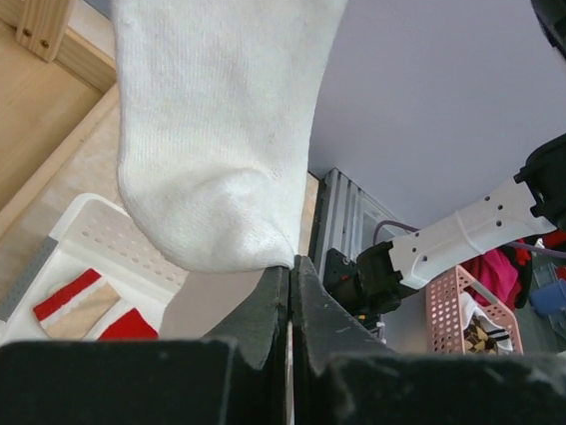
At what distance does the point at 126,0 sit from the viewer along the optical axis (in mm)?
135

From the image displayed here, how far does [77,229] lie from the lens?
0.45 m

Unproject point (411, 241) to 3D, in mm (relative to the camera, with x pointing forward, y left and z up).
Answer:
(576, -173, -39)

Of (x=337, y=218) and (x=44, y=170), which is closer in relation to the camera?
(x=44, y=170)

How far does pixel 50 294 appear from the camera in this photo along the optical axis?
0.43 meters

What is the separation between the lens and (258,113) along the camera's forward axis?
159 mm

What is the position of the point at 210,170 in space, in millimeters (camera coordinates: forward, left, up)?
(151, 25, 15)

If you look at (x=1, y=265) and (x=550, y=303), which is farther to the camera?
(x=550, y=303)

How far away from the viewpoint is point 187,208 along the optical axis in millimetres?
143

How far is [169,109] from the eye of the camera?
0.478ft

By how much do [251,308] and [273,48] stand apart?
10.1cm

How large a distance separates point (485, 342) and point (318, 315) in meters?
0.85

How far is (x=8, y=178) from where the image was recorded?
17.93 inches

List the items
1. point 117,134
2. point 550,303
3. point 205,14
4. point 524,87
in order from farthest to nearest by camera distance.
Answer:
point 550,303 → point 524,87 → point 117,134 → point 205,14

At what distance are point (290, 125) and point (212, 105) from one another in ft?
0.10

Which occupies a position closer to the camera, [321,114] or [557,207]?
[557,207]

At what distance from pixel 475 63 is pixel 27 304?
28.49 inches

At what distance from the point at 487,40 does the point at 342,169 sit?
359 mm

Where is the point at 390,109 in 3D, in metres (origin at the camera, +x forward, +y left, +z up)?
(0.798, -0.201, 0.192)

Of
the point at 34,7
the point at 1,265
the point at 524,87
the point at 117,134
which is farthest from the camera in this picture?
the point at 524,87

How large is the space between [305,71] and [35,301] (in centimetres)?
38.3

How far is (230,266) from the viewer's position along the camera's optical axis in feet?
0.45

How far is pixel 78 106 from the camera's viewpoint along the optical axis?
21.94 inches
